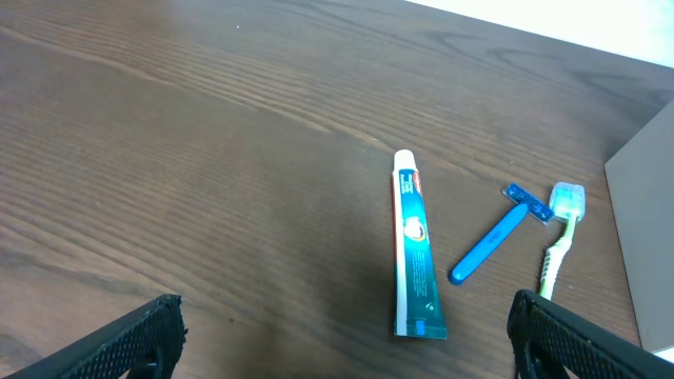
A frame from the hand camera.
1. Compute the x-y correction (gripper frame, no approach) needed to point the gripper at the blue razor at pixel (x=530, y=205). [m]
0.156 m to the right, then 0.062 m down.
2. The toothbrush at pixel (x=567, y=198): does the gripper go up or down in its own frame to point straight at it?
Down.
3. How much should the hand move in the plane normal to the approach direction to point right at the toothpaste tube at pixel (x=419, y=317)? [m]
0.050 m to the right, then 0.090 m down.
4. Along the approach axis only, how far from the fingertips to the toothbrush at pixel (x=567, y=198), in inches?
About 7.1 in.
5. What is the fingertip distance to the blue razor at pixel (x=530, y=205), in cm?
About 24.2 cm.
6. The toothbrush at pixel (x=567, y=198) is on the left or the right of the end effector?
Right.
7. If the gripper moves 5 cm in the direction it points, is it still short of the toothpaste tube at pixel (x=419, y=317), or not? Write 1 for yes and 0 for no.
1
